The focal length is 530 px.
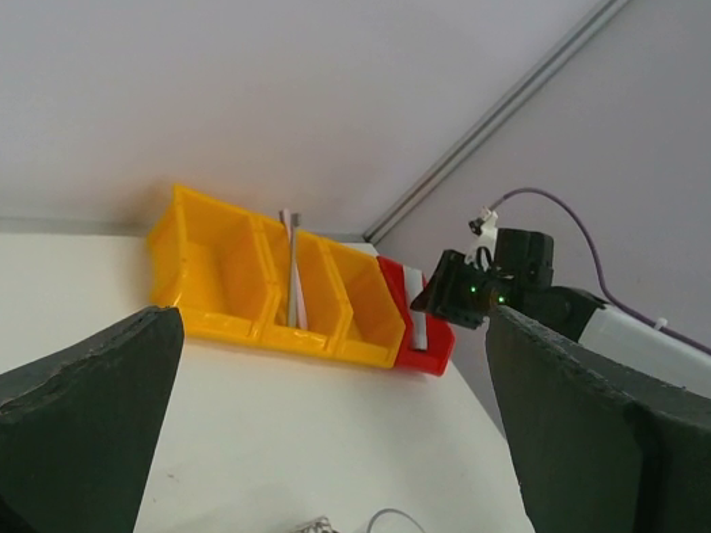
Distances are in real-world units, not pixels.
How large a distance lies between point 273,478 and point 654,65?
81.9 centimetres

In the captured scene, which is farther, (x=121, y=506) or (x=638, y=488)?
(x=121, y=506)

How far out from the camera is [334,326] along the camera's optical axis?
70.9 cm

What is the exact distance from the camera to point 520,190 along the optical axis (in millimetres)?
959

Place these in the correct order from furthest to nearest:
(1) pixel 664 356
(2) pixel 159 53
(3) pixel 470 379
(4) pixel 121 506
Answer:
(3) pixel 470 379 > (1) pixel 664 356 > (2) pixel 159 53 > (4) pixel 121 506

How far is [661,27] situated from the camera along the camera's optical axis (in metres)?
0.832

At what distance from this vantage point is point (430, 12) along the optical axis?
66.4 centimetres

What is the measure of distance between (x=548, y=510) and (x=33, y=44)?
49.5cm

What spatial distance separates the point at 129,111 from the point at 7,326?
239 millimetres

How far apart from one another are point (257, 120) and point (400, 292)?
39.4 centimetres

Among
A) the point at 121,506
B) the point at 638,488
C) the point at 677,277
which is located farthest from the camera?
the point at 677,277

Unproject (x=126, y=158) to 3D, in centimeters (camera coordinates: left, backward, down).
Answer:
(25.6, -57.8, -12.1)

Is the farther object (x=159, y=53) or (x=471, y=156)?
(x=471, y=156)

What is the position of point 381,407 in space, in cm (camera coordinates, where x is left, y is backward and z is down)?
(-3.6, -75.8, 19.9)

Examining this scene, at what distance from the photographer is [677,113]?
2.693 feet

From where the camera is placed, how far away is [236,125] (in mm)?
636

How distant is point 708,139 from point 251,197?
681mm

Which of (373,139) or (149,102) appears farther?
(373,139)

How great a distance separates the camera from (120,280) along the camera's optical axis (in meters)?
0.586

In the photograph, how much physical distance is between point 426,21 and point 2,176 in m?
0.522

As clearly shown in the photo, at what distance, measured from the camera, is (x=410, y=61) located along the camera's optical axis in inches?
28.48

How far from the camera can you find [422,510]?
26.74 inches

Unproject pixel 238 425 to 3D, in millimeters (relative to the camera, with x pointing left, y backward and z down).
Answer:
(127, -571, 171)
